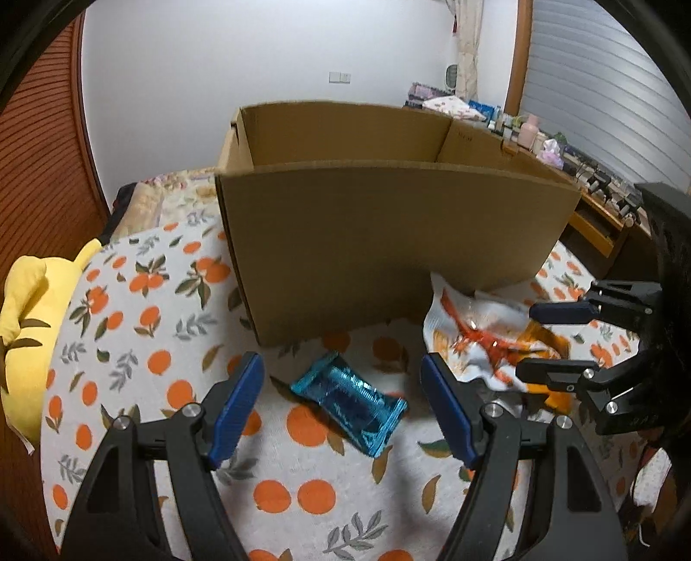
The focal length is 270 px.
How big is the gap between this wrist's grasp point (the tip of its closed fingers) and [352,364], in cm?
4.7

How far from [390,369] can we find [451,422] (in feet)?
0.314

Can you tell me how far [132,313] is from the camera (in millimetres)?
181

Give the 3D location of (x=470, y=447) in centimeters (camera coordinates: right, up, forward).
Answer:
(3.7, -4.7, 6.2)

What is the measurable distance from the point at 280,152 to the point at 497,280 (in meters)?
0.284

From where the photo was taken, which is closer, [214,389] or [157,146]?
[214,389]

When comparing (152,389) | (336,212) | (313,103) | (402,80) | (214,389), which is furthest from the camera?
(402,80)

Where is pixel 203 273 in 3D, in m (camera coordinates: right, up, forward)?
(-0.130, 0.013, 0.223)

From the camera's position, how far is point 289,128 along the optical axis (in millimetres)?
276

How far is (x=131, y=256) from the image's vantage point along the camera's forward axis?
0.233 m

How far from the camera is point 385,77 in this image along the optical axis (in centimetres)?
176.3

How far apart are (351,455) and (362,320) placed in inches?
3.67

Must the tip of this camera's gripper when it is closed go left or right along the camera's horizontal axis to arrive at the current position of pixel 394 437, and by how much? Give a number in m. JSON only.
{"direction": "right", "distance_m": 0.031}

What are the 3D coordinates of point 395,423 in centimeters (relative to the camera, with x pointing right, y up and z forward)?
(3.1, -8.1, 14.2)

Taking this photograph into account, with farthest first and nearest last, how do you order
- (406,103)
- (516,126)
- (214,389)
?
(406,103) > (516,126) > (214,389)

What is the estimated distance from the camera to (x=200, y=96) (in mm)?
1361

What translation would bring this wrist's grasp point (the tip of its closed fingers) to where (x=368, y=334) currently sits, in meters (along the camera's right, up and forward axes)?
(0.019, 0.001, 0.062)

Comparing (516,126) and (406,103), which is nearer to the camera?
(516,126)

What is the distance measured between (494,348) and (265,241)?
14.7 cm

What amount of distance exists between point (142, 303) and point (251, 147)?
21.5 cm

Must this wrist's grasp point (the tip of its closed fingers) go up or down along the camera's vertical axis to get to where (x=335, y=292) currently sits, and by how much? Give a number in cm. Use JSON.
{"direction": "up", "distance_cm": 3.2}

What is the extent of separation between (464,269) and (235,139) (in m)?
0.186

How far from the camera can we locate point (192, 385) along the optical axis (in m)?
0.148

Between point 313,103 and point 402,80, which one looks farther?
point 402,80

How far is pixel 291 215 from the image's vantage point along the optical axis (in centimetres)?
10.7

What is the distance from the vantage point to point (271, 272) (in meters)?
0.127

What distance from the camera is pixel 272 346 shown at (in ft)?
0.579
